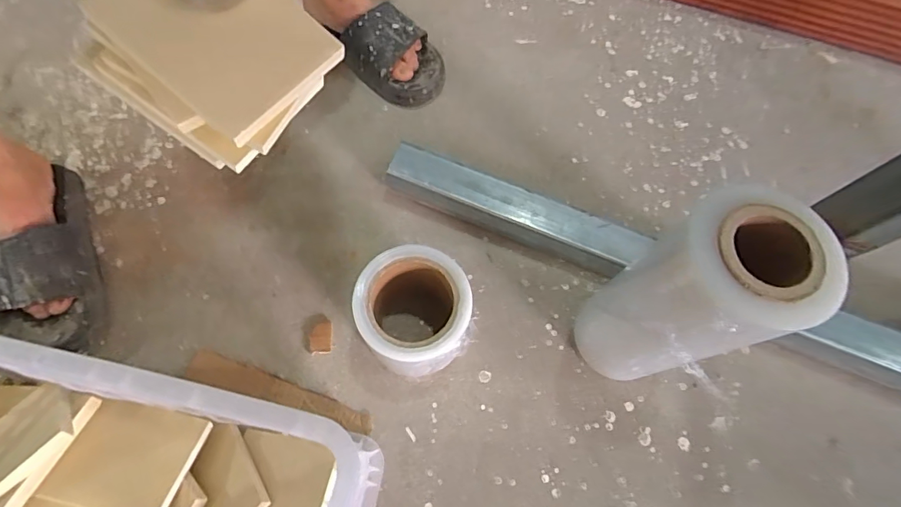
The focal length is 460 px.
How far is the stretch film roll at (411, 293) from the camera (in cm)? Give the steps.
Opposite edges: (412, 244), (412, 377)
Actual size: about 13.6 cm
Size in pixels = 377 - 244 = 133 px
Depth = focal length * actual size / size in pixels = 460 * 13.6 / 133 = 47.0 cm
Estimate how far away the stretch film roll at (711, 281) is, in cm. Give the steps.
Opposite edges: (573, 331), (843, 249)
Actual size: about 25.2 cm
Size in pixels = sqrt((843 - 573)^2 + (331 - 249)^2) = 282 px
Depth = focal length * actual size / size in pixels = 460 * 25.2 / 282 = 41.1 cm
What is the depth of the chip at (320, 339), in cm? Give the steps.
Opposite edges: (321, 321), (321, 354)
Actual size: about 3.6 cm
Size in pixels = 354 - 321 = 33 px
Depth = focal length * actual size / size in pixels = 460 * 3.6 / 33 = 50.2 cm
